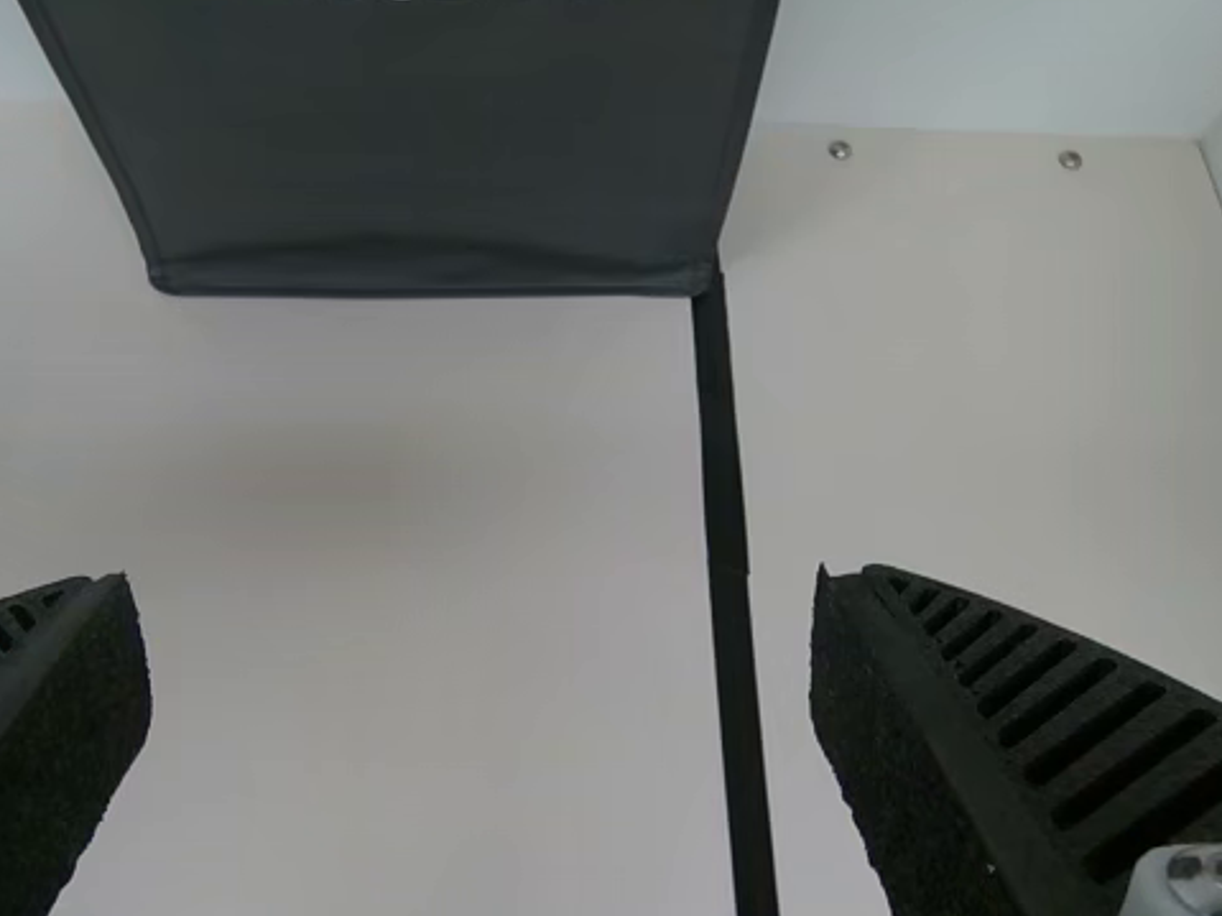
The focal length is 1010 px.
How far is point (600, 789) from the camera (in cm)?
42.7
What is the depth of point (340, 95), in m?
0.407
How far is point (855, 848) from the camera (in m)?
0.421
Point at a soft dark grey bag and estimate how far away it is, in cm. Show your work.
Position in the image: (330, 108)
Edge pixels: (77, 109), (751, 109)
Apparent size = 751 − 77 = 674 px
True size ≈ 29.0 cm
Distance = focal length × true size / apparent size = 1010 × 29.0 / 674 = 43.5 cm
